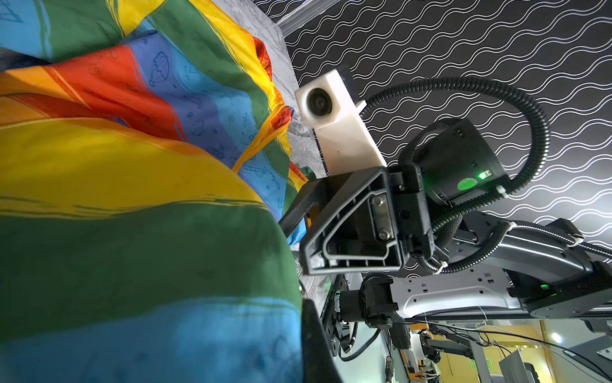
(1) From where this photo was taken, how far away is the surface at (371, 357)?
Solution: 62.9 cm.
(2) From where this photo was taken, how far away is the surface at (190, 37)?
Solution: 24.6 cm.
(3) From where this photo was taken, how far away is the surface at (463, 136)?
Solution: 17.9 cm.
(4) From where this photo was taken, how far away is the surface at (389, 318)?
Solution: 42.9 cm.
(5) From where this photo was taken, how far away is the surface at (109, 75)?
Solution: 17.2 cm.
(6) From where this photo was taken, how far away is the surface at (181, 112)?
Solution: 21.8 cm.
